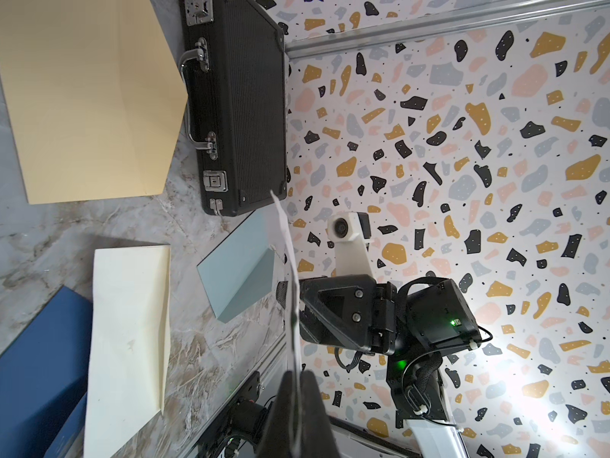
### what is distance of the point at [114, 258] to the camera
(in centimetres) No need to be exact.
roughly 26 cm

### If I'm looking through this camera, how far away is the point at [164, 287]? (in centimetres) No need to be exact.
roughly 34 cm

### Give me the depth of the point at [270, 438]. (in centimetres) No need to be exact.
roughly 6 cm

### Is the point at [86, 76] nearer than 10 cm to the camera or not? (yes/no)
no

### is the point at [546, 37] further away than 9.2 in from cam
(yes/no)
yes

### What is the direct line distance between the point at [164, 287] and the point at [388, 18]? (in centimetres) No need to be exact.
roughly 66 cm

